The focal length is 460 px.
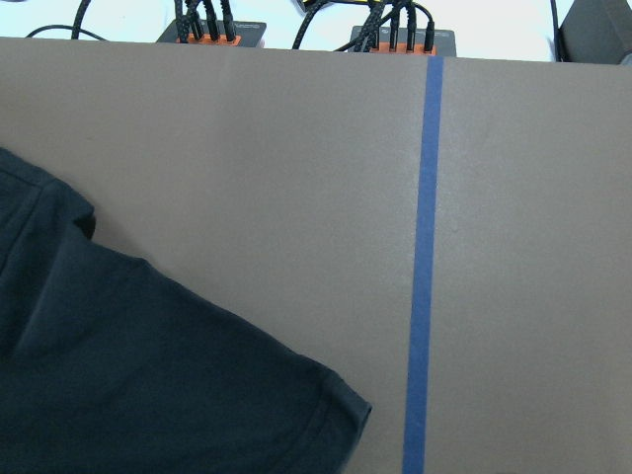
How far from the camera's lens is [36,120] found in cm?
30.2

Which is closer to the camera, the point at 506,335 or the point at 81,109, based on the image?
the point at 506,335

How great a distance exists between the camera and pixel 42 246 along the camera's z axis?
26.1 cm

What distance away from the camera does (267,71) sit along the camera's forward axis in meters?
0.305

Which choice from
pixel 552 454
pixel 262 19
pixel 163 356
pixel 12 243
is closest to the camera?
pixel 552 454

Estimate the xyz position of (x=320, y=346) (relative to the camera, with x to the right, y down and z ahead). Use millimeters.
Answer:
(2, 58, 238)

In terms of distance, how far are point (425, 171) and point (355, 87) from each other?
75 millimetres

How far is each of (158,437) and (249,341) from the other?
2.50 inches

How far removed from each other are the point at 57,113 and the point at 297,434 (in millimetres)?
255

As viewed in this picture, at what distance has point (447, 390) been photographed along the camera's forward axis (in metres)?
0.227

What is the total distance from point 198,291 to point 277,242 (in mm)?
52

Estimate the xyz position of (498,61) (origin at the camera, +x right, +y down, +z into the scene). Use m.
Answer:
(0.118, -0.113, 0.298)

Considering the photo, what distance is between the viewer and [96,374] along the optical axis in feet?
0.784

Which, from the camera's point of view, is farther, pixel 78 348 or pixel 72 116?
pixel 72 116

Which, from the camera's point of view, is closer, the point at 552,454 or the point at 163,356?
the point at 552,454

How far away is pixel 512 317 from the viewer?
9.35 inches

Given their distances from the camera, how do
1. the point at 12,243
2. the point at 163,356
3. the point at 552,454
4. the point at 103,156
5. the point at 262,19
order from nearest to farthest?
1. the point at 552,454
2. the point at 163,356
3. the point at 12,243
4. the point at 103,156
5. the point at 262,19

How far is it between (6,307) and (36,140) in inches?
4.42

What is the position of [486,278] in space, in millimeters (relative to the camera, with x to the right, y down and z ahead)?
(91, 23, 246)

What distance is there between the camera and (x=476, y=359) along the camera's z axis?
0.758 ft

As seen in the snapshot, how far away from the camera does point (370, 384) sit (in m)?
0.230

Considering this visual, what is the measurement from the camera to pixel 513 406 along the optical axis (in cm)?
22.2

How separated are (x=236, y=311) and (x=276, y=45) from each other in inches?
11.53
